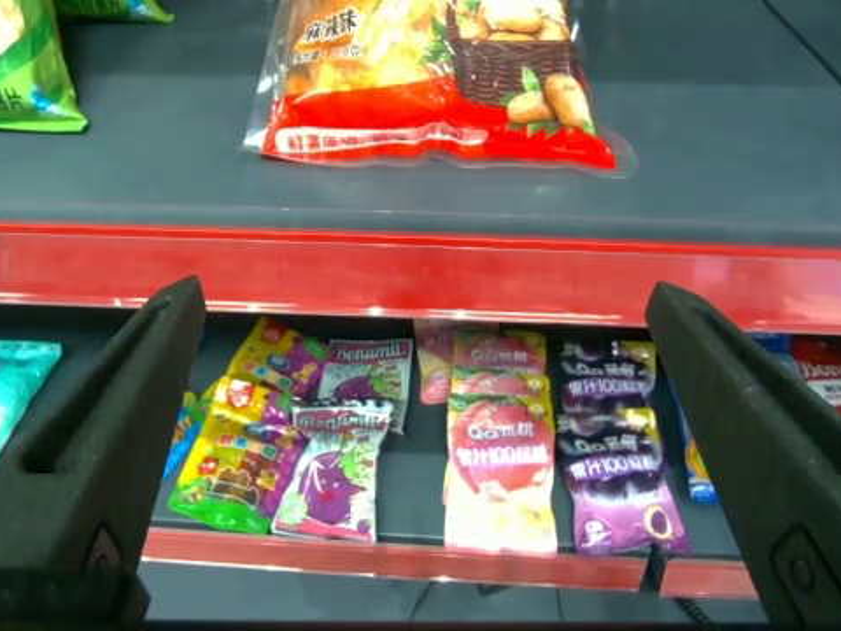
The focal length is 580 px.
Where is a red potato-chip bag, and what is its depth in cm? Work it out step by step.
Pixel: (431, 79)
Edges: (260, 77), (587, 86)
Apparent size = √((587 − 260)² + (86 − 77)²) = 327 px
Actual size ≈ 16.6 cm
Depth = focal length × actual size / apparent size = 580 × 16.6 / 327 = 29.4 cm
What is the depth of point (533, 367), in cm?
69.0
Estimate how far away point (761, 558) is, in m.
0.089
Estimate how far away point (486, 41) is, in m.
0.267
